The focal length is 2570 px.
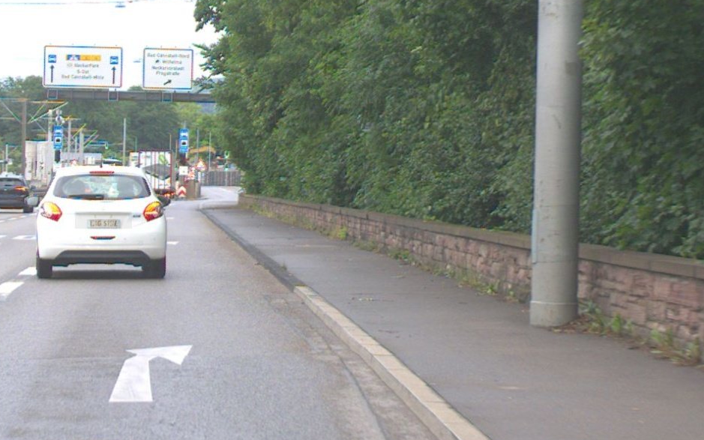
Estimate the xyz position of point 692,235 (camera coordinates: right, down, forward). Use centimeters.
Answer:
(277, 12, 2109)

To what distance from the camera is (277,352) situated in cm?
1898

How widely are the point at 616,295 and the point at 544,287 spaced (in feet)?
13.4

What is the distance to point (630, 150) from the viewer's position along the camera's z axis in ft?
73.6

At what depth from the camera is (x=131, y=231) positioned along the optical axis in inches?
1262

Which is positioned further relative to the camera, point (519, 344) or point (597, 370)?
point (519, 344)

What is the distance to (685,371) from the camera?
16.6 m

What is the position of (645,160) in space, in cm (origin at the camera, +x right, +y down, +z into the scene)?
(270, -54, 2377)

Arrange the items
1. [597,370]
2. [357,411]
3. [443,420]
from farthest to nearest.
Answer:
[597,370], [357,411], [443,420]

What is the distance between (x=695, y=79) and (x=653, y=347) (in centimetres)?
253

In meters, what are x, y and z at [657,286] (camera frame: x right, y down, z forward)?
(2.28, 0.49, 19.37)

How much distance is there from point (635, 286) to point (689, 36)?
6.77ft

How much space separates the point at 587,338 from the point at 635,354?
6.23ft

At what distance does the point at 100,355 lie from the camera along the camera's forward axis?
1839 centimetres

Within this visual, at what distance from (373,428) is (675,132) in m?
8.08

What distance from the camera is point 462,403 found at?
1448 cm

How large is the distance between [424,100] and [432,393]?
91.1 ft

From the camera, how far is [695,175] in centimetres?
2105

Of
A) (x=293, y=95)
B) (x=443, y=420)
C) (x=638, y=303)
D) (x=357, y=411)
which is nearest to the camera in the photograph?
(x=443, y=420)

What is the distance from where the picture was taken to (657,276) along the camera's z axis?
63.7 feet

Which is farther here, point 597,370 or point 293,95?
point 293,95

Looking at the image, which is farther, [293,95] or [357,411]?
[293,95]

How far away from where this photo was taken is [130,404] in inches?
572
